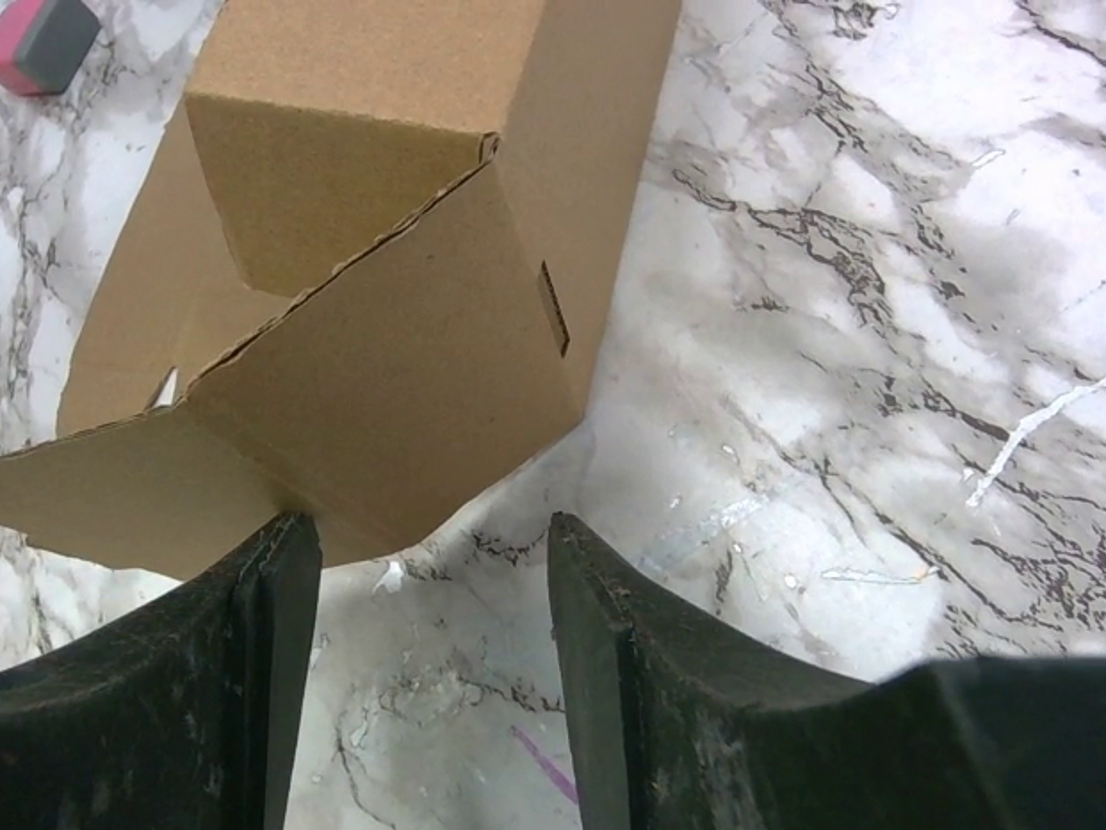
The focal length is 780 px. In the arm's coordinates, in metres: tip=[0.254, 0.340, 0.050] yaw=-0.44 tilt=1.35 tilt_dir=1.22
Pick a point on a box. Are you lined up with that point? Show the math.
Box: pixel (392, 339)
Spot straight below the gripper: (496, 579)
Error right in the picture ~ 0.014 m (measured in the arm's xy plane; from this camera angle, the point appears left of the landing spot)
Error up in the picture ~ 0.012 m
Picture right, in the arm's axes = (cos(yaw), sin(yaw)) = (cos(-0.44), sin(-0.44)) = (0.905, -0.426)
Picture up, in the arm's axes = (-sin(yaw), cos(yaw)) = (0.426, 0.905)
Move = error right * picture right + error up * picture up = 0.014 * (0.905, -0.426) + 0.012 * (0.426, 0.905) = (0.018, 0.005) m
New position = tip + move = (0.254, 0.340) + (0.018, 0.005) = (0.272, 0.345) m
Length of the move = sqrt(0.018**2 + 0.005**2) = 0.019 m
Lined up (within 0.02 m)? 0.019 < 0.02, so yes
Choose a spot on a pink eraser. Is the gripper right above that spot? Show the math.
Pink eraser: pixel (36, 40)
Spot straight below the gripper: (496, 579)
Error right in the picture ~ -0.200 m
Error up in the picture ~ 0.257 m
Picture right, in the arm's axes = (cos(yaw), sin(yaw)) = (cos(-0.44), sin(-0.44)) = (0.905, -0.426)
Picture up, in the arm's axes = (-sin(yaw), cos(yaw)) = (0.426, 0.905)
Move = error right * picture right + error up * picture up = -0.200 * (0.905, -0.426) + 0.257 * (0.426, 0.905) = (-0.072, 0.318) m
New position = tip + move = (0.254, 0.340) + (-0.072, 0.318) = (0.182, 0.658) m
Length of the move = sqrt((-0.072)**2 + 0.318**2) = 0.326 m
Lined up (within 0.02 m)? 0.326 >= 0.02, so no
